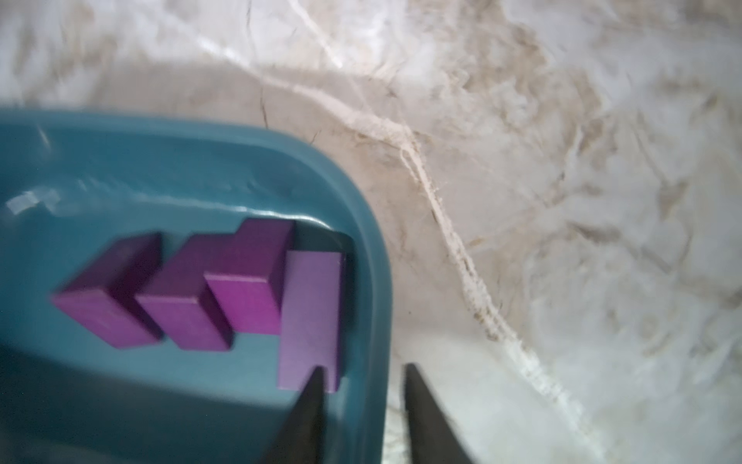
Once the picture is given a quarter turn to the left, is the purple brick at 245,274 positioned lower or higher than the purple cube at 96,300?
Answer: Higher.
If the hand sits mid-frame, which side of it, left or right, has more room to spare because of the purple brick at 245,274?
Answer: Right.
